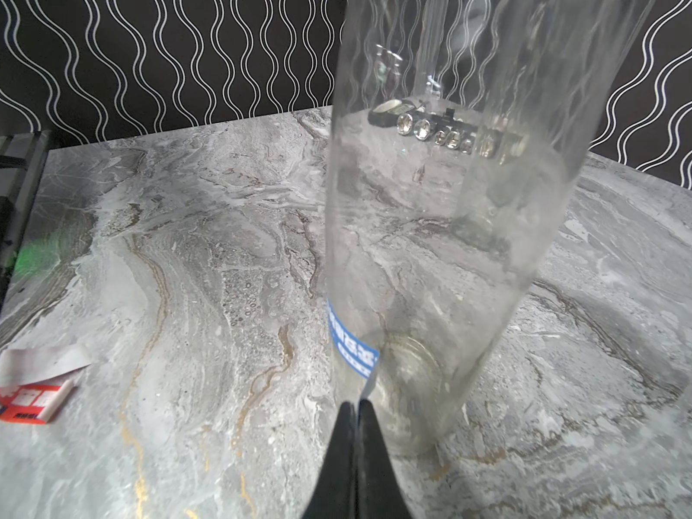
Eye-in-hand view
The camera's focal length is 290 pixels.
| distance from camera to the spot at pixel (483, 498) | 14.4 centimeters |
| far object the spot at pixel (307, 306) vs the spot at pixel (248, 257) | the spot at pixel (248, 257) |
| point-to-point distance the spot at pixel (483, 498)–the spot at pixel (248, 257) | 22.6 centimeters |
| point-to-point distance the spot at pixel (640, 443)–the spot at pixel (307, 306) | 21.8 centimeters |
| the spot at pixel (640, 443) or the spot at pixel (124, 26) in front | the spot at pixel (640, 443) |
